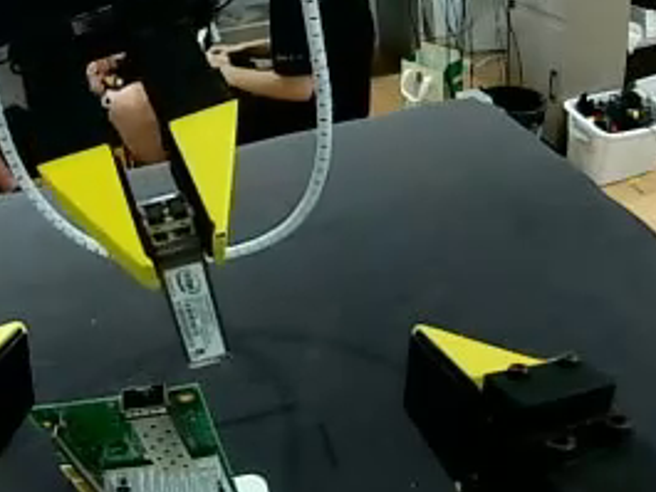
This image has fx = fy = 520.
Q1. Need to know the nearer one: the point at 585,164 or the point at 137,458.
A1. point at 137,458

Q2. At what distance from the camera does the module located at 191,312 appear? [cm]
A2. 14.4

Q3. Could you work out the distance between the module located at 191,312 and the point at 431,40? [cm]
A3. 268.2

